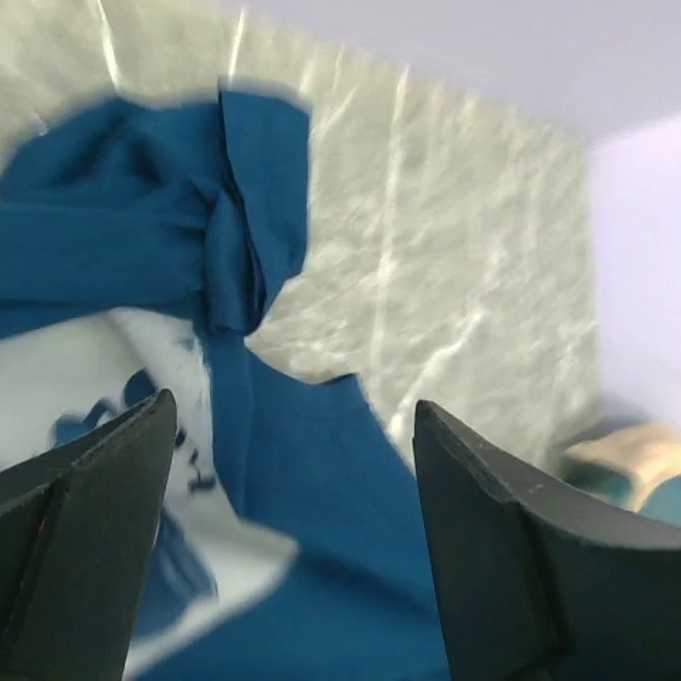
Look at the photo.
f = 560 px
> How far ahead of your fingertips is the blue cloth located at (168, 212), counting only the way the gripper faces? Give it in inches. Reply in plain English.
About 5.6 inches.
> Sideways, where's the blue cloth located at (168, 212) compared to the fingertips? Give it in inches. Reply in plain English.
For the blue cloth located at (168, 212): 2.7 inches to the left.
